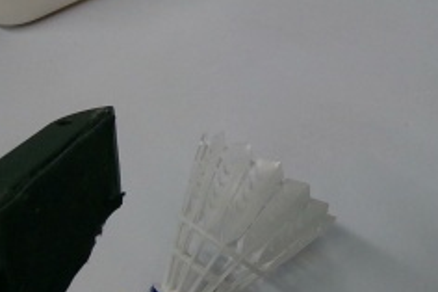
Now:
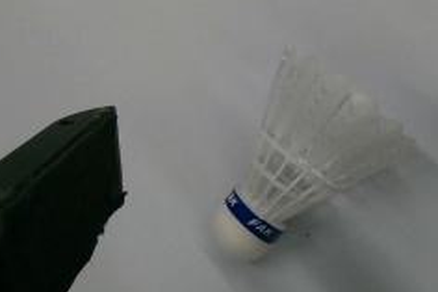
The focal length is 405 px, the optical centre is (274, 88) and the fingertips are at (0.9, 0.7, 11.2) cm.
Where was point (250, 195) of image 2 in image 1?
[169, 287]
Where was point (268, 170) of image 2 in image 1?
[196, 262]
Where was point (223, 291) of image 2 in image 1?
out of view
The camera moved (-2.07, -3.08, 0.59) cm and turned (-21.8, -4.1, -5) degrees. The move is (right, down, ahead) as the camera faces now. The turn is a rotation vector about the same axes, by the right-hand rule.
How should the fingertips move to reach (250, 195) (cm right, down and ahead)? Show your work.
Same point in image 1: (169, 287)
Lens distortion: small
With the camera's turn undone = (169, 287) rotated by (21.8, 4.1, 5) degrees = (199, 110)
Disparity in y = 110 − 195 = -85 px
Pixels from centre = 110 − 88 = 22 px
Depth = (focal length × move down − pixels from centre × move ahead) / disparity = (405 × (-3.08) − 22 × 0.59) / (-85) = (-1247.4 − 12.98) / (-85) = -1260.38 / (-85) = 14.8 cm
Right of the camera = (x − centre x) × depth / focal length = (250 − 274) × 14.8 / 405 = -0.9 cm
Down from the camera = (y − centre y) × depth / focal length = (195 − 88) × 14.8 / 405 = 3.9 cm
From the fingertips = (right, down, depth) − fingertips = (-0.9, 3.9, 14.8) − (0.9, 0.7, 11.2) = (-1.8, 3.2, 3.6) cm
Between the fingers? no
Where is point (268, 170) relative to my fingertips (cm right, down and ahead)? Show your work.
Same point in image 1: (196, 262)
Lens distortion: small
With the camera's turn undone = (196, 262) rotated by (21.8, 4.1, 5) degrees = (224, 92)
Disparity in y = 92 − 170 = -78 px
Pixels from centre = 92 − 88 = 4 px
Depth = (focal length × move down − pixels from centre × move ahead) / disparity = (405 × (-3.08) − 4 × 0.59) / (-78) = (-1247.4 − 2.36) / (-78) = -1249.76 / (-78) = 16.0 cm
Right of the camera = (x − centre x) × depth / focal length = (268 − 274) × 16.0 / 405 = -0.2 cm
Down from the camera = (y − centre y) × depth / focal length = (170 − 88) × 16.0 / 405 = 3.2 cm
From the fingertips = (right, down, depth) − fingertips = (-0.2, 3.2, 16.0) − (0.9, 0.7, 11.2) = (-1.1, 2.5, 4.8) cm
Between the fingers? no
